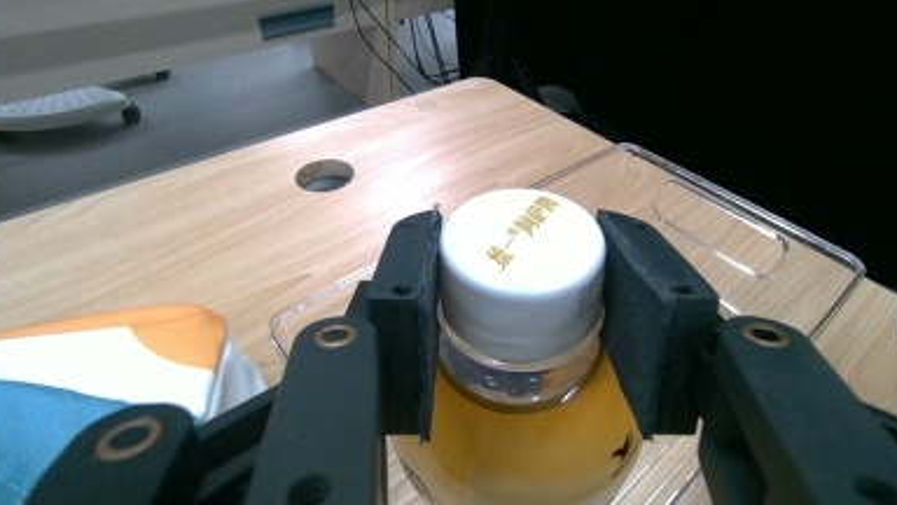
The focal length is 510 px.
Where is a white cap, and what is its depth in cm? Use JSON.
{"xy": [522, 237], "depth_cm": 8.8}
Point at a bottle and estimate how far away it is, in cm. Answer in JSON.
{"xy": [536, 431], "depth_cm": 8.3}
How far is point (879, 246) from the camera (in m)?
1.08
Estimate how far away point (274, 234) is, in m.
0.38
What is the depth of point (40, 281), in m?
0.34
